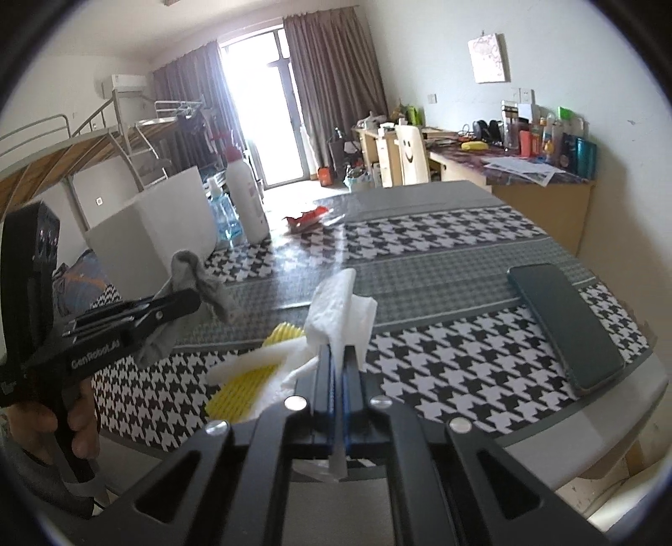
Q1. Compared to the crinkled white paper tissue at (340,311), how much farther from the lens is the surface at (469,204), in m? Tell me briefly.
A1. It's 0.287 m deeper.

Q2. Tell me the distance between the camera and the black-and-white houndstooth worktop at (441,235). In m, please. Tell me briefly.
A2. It's roughly 0.342 m from the lens.

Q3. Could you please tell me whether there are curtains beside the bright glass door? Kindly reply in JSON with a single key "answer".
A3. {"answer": "yes"}

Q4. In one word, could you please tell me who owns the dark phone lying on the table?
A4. Unknown

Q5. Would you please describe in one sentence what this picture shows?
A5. A black gripper holds crumpled white tissue over a table with a houndstooth-patterned cover, in a room with a bunk bed, a cluttered desk and a bright curtained glass door.

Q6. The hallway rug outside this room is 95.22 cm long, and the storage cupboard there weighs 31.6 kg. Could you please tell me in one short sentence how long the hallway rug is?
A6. The hallway rug is 95.22 cm long.

